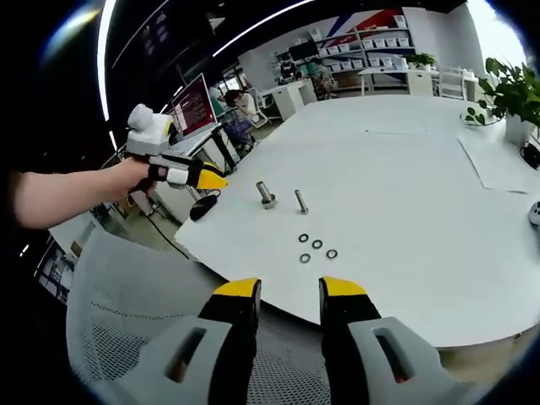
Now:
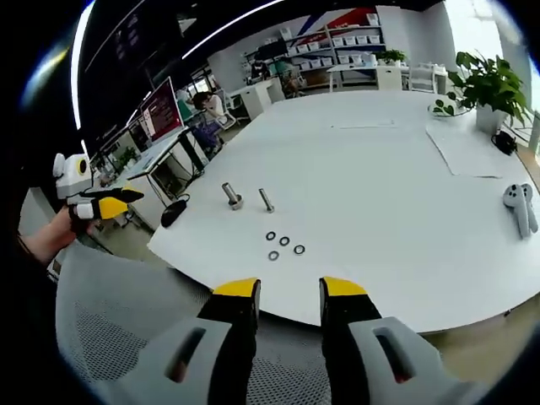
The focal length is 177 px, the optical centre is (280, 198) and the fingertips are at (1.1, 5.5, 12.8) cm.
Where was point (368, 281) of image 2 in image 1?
[386, 291]
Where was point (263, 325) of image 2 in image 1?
[285, 326]
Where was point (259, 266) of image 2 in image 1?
[289, 267]
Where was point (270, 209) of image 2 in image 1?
[304, 211]
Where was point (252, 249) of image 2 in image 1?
[283, 250]
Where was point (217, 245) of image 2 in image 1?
[247, 243]
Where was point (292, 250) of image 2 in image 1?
[324, 254]
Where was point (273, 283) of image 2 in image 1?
[301, 285]
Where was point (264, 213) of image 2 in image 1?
[298, 214]
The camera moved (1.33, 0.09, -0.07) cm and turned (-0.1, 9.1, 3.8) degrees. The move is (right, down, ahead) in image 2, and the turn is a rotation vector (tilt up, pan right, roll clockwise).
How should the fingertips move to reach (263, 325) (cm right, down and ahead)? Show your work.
Match in image 1: (285, 326)
Lens distortion: too large to triangulate
Estimated depth ≈ 20.8 cm
Right of the camera ≈ -2.4 cm
Down from the camera ≈ 18.4 cm
Offset = (right, down, depth) − fingertips = (-2.4, 18.4, 20.8) − (1.1, 5.5, 12.8) = (-3.5, 12.9, 8.0) cm
Between the fingers? no
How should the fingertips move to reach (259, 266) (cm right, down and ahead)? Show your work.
Match in image 1: (289, 267)
Lens distortion: small
Corrected for the turn = (289, 267) rotated by (0.1, -9.1, -3.8) degrees = (265, 267)
Disparity in x = 265 − 259 = 6 px, too small to triangulate
Estimated depth ≈ 28.7 cm
Right of the camera ≈ -3.6 cm
Down from the camera ≈ 11.6 cm
Offset = (right, down, depth) − fingertips = (-3.6, 11.6, 28.7) − (1.1, 5.5, 12.8) = (-4.7, 6.1, 15.9) cm
Between the fingers? no
